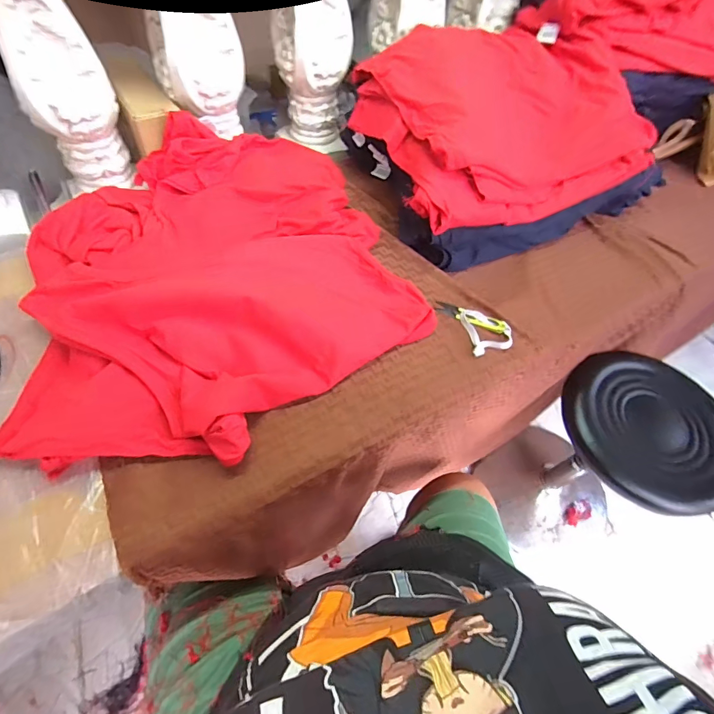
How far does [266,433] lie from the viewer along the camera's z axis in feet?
1.444

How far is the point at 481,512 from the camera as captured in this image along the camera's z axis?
2.007ft

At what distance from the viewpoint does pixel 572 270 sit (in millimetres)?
665

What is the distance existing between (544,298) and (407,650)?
540mm

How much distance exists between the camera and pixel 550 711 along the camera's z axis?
6.83 inches

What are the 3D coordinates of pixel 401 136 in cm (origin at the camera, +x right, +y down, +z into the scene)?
(6.9, -34.3, 61.7)

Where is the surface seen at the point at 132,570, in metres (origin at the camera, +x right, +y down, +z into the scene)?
(-0.207, 0.197, 0.365)

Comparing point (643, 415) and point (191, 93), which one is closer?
point (191, 93)

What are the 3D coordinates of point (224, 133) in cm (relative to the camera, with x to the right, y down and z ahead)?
(-23.6, -39.7, 70.6)

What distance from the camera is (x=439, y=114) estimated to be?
58.1 centimetres

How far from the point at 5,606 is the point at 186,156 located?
632 mm

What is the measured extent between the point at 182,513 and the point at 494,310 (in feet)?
1.553

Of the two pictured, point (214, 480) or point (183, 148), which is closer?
point (214, 480)

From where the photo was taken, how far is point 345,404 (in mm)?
472

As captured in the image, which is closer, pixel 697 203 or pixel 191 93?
pixel 191 93

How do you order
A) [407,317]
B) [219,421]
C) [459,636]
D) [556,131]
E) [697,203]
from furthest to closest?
[697,203]
[556,131]
[407,317]
[219,421]
[459,636]

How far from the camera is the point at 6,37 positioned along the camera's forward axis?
1.587 feet

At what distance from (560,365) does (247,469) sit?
19.79 inches

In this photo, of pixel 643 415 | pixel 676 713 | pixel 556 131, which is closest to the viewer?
pixel 676 713

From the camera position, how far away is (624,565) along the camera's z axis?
0.949 meters

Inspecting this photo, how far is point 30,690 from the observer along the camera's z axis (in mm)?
819

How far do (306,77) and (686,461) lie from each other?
38.66 inches

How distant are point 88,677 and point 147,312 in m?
0.861
